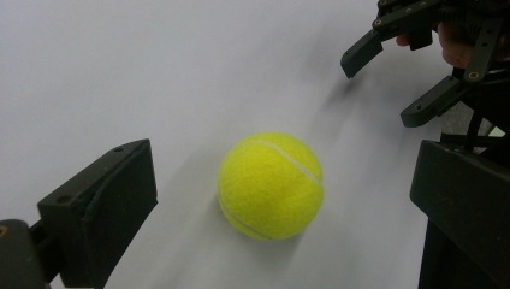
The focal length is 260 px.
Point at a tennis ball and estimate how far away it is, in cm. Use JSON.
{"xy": [270, 176], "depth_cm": 13.6}
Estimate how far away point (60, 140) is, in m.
0.18
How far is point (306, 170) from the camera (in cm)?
14.3
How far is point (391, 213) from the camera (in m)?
0.22
